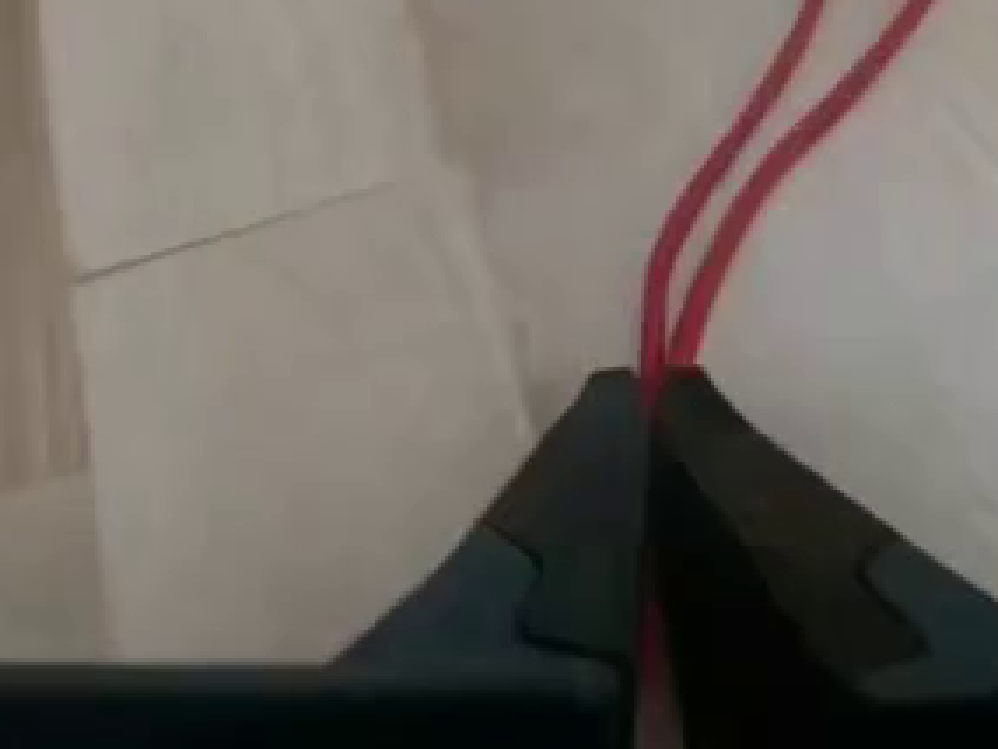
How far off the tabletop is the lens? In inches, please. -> It's 4.0 inches up.
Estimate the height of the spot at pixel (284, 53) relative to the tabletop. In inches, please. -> It's 0.0 inches up.
